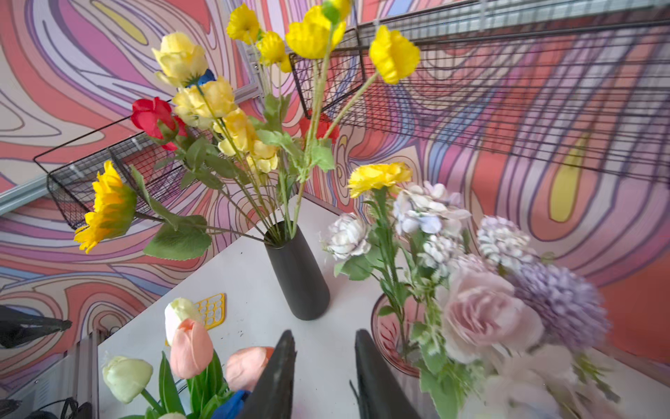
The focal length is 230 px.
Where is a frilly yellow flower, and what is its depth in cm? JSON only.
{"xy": [373, 176], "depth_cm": 25.5}
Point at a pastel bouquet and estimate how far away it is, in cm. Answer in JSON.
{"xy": [501, 339], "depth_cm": 15.8}
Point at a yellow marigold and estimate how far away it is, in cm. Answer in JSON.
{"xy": [110, 219], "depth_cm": 25.1}
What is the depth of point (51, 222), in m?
0.545
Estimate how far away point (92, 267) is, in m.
0.622
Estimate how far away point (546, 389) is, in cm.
13.9
